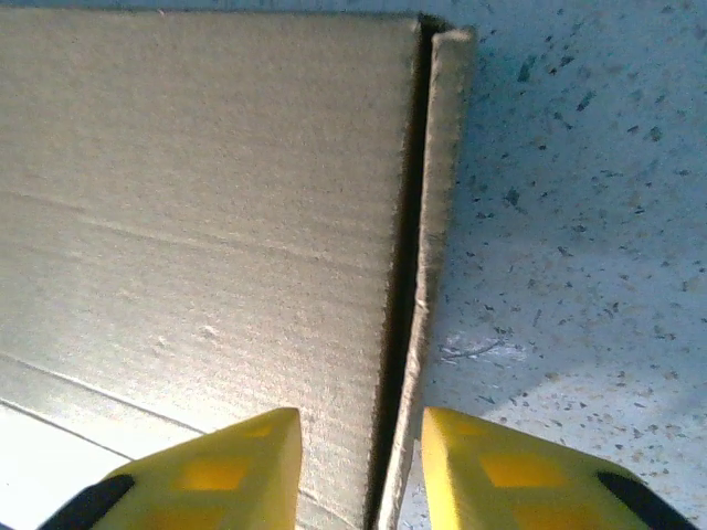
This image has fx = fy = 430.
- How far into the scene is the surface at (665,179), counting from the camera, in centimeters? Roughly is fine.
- 10 cm.
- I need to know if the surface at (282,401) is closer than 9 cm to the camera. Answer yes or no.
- No.
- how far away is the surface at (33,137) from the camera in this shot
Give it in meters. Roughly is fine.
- 0.16 m.
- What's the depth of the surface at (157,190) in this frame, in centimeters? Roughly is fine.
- 15 cm.
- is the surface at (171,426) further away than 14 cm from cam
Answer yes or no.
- Yes.
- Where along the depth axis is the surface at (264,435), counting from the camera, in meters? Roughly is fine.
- 0.08 m.
